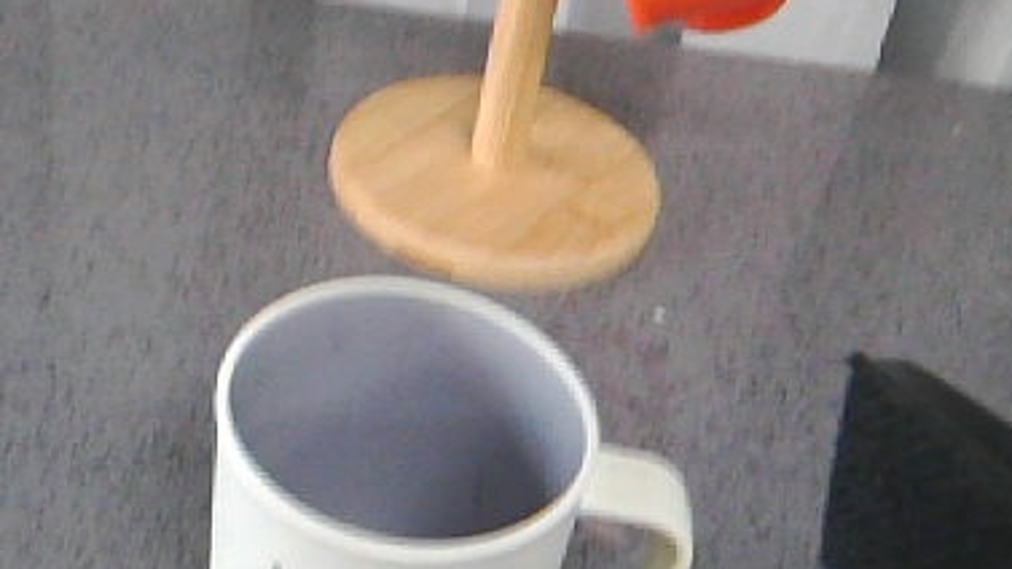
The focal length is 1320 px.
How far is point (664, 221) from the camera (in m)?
0.528
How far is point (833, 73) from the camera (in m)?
0.649
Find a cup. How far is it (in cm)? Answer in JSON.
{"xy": [414, 457], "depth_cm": 34.3}
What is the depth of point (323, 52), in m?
0.613
